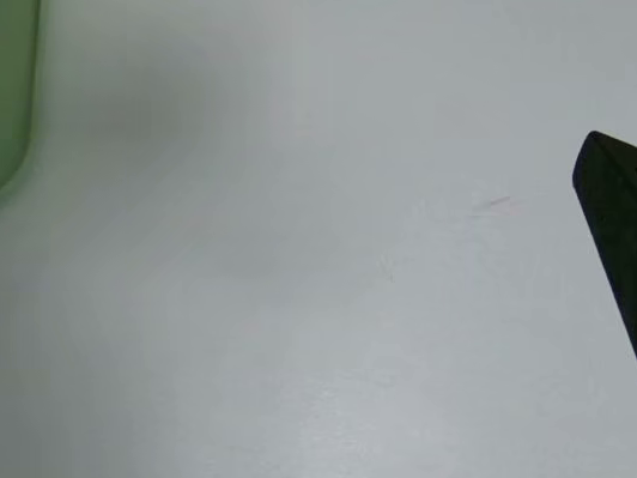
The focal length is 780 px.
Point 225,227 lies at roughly 32.9 centimetres from the camera.
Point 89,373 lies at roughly 31.8 centimetres from the camera.
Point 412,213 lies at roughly 34.4 centimetres from the camera.
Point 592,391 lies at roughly 35.6 centimetres from the camera.
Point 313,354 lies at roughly 33.5 centimetres from the camera.
